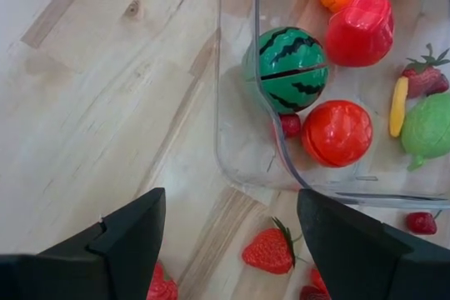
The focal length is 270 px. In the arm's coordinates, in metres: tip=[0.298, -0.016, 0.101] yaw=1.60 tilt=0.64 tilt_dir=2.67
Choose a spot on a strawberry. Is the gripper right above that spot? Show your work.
Strawberry: at (267, 254)
Spot straight below the gripper: (177, 204)
Gap right in the image ≈ 0.062 m
Gap up in the image ≈ -0.036 m
Image right, in the arm's axes = (cos(yaw), sin(yaw)) = (cos(1.60), sin(1.60)) = (-0.029, 1.000)
Image up, in the arm's axes = (-sin(yaw), cos(yaw)) = (-1.000, -0.029)
Move = gap right × image right + gap up × image up = 0.062 × (-0.029, 1.000) + (-0.036) × (-1.000, -0.029) = (0.034, 0.063) m
Goal = tip + move = (0.298, -0.016) + (0.034, 0.063) = (0.332, 0.047) m
Distance to move = √(0.034² + 0.063²) = 0.072 m
Lined up (within 0.02 m)? 0.072 ≥ 0.02, so no
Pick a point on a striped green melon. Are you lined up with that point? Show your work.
Striped green melon: at (293, 67)
Spot straight below the gripper: (177, 204)
Gap right in the image ≈ 0.064 m
Gap up in the image ≈ 0.089 m
Image right, in the arm's axes = (cos(yaw), sin(yaw)) = (cos(1.60), sin(1.60)) = (-0.029, 1.000)
Image up, in the arm's axes = (-sin(yaw), cos(yaw)) = (-1.000, -0.029)
Move = gap right × image right + gap up × image up = 0.064 × (-0.029, 1.000) + 0.089 × (-1.000, -0.029) = (-0.091, 0.061) m
Goal = tip + move = (0.298, -0.016) + (-0.091, 0.061) = (0.207, 0.045) m
Distance to move = √((-0.091)² + 0.061²) = 0.110 m
Lined up (within 0.02 m)? 0.110 ≥ 0.02, so no
